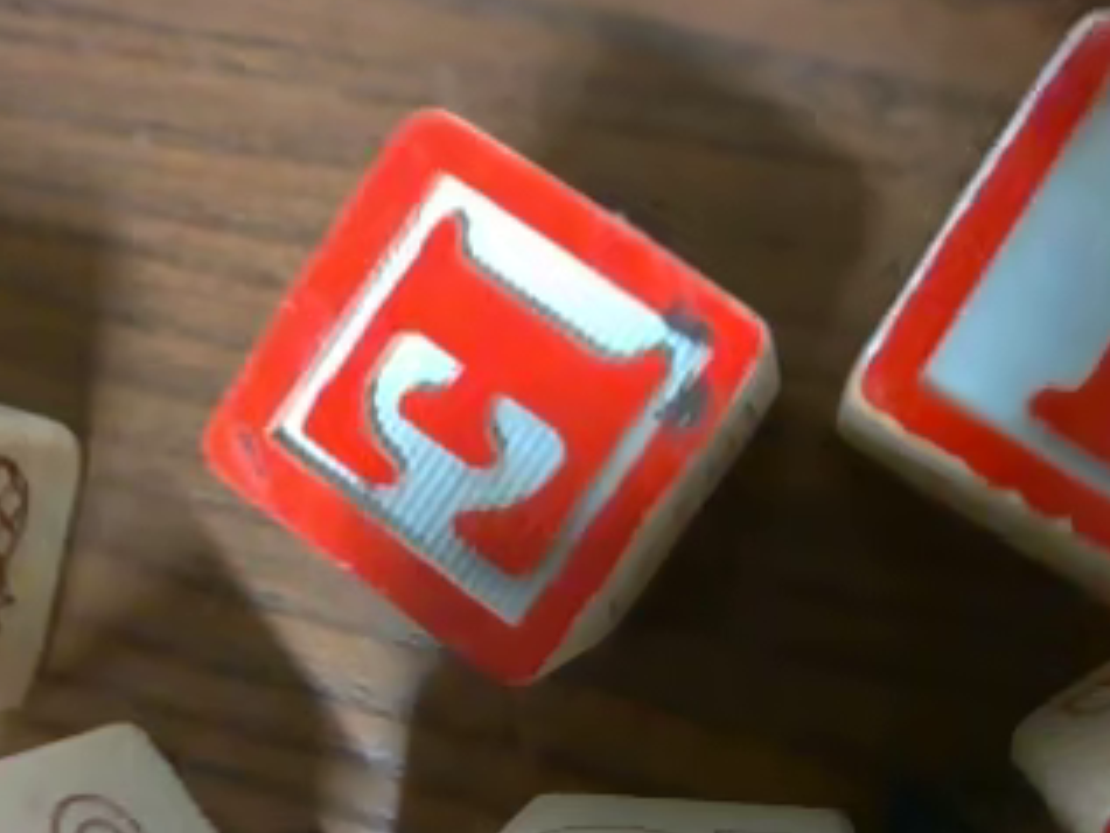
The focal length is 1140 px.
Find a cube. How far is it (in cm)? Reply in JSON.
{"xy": [498, 397], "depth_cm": 7.8}
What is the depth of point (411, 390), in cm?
7.9
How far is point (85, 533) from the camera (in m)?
0.117
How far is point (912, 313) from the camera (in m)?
0.072
